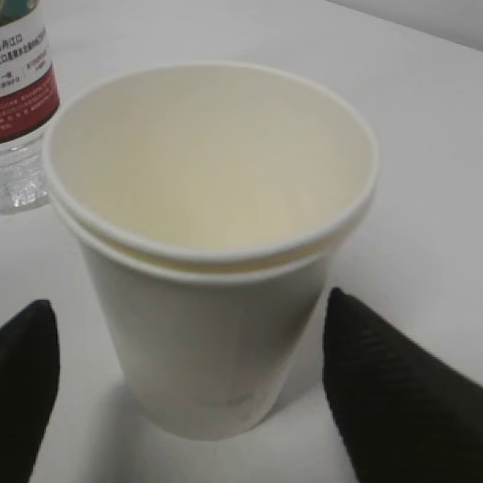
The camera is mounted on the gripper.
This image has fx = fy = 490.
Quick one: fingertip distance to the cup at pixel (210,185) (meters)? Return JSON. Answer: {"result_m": 0.045}
